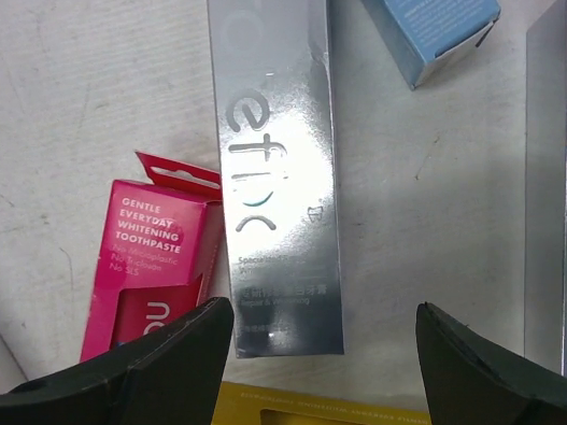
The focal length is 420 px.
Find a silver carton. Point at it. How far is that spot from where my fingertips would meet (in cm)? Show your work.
Where the fingertips would meet: pixel (322, 311), depth ≈ 14.9 cm
Silver carton: pixel (270, 43), depth ≈ 15.0 cm
Forward = object depth - fingertip depth = 15.0 - 14.9 = 0.1 cm
Right of the fingertips ≈ -1.9 cm
Down from the fingertips ≈ -9.6 cm
Straight-line distance = √(forward² + right² + down²) = √(0.1² + (-1.9)² + (-9.6)²) = 9.8 cm
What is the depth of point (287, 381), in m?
0.206
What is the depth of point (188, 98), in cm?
19.0
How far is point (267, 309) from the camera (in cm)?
16.3
